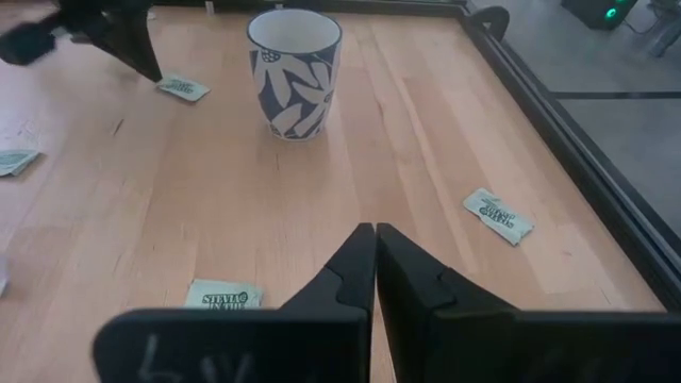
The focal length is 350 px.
- Estimate the true distance between the blue-and-white flowered mug at pixel column 294, row 35 and the black frame rail at pixel column 649, row 243.
1. 4.5 cm 2. 9.2 cm 3. 18.7 cm 4. 38.3 cm
- 4
- If you measured the green-and-white Stevia sachet at pixel column 483, row 203 with a tape, what would you get along its longest side?
1. 21.0 cm 2. 11.3 cm 3. 6.1 cm
- 3
- Work out how far the black frame rail is from the camera's viewpoint.
1. 30.9 cm 2. 62.2 cm 3. 125.1 cm
- 1
